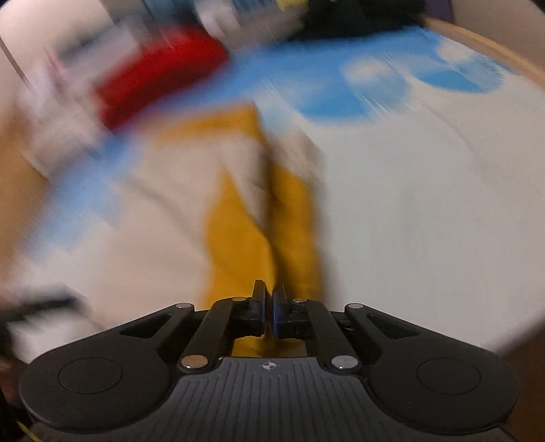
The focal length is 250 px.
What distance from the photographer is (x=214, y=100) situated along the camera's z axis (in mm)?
737

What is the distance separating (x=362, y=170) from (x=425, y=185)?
0.090 meters

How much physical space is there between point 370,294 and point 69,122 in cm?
137.4

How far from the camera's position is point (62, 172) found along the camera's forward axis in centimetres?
100.9

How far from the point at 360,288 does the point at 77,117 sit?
132.1 centimetres

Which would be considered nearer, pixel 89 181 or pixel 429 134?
pixel 429 134

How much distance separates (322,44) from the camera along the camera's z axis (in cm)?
76.1

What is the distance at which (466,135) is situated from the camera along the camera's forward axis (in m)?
0.291

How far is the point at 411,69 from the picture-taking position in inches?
17.98

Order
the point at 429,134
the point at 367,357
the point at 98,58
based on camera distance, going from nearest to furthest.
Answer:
1. the point at 367,357
2. the point at 429,134
3. the point at 98,58

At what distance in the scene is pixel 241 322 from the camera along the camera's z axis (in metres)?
0.093

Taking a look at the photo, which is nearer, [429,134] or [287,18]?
[429,134]

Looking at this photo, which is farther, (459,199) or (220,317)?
(459,199)

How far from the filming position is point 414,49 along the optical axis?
0.524 metres

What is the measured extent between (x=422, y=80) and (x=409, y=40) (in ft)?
1.213

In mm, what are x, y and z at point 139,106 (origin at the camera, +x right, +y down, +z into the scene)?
(-545, -506, 871)

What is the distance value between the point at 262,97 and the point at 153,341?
0.652m

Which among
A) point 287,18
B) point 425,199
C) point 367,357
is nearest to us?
point 367,357

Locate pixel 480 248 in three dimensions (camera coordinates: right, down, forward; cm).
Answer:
(22.0, 2.1, 20.2)

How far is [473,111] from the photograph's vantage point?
31.2 centimetres

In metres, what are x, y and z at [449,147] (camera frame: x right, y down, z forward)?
(0.260, -0.120, 0.293)

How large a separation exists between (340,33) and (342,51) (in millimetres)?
130

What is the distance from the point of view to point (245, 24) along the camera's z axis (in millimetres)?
1042
